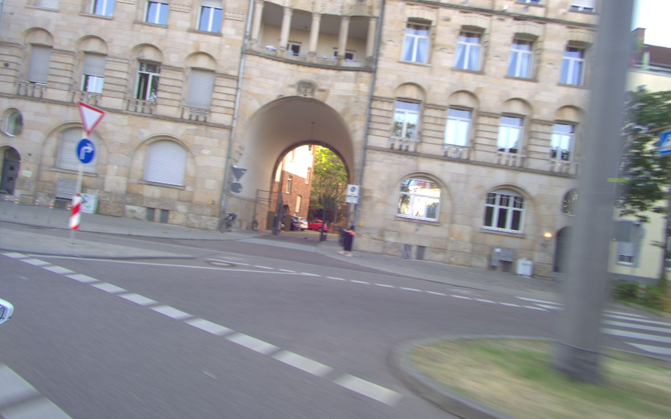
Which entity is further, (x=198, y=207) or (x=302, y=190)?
(x=302, y=190)

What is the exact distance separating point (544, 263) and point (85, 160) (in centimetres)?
2046

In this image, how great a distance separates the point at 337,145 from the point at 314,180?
25.0 m

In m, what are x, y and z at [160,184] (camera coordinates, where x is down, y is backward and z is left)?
(-1.78, -18.64, 9.55)

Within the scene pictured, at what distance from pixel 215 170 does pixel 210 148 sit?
1165 millimetres

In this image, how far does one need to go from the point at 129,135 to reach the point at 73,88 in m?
3.98

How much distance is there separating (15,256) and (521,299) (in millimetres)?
12671

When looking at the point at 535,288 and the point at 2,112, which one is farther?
the point at 2,112

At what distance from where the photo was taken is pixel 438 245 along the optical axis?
1876 cm

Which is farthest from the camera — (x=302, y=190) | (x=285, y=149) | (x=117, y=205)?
(x=302, y=190)

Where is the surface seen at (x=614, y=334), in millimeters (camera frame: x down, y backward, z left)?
(2431, -7509, -6046)

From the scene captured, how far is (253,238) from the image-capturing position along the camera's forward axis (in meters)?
18.5

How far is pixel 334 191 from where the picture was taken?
57.2 m

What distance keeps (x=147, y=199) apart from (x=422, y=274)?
14900 mm

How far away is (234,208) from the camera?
2056 centimetres

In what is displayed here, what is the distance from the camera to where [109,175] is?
60.5 ft

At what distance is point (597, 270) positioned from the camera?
12.1ft

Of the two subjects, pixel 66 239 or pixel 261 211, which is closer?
pixel 66 239

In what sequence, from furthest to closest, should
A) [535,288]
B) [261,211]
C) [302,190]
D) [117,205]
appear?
1. [302,190]
2. [261,211]
3. [117,205]
4. [535,288]

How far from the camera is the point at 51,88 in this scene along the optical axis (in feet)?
60.5

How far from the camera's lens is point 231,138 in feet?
61.5

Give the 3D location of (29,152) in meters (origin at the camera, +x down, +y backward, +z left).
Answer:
(-3.40, -18.43, 16.45)

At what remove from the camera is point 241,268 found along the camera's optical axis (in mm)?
8428
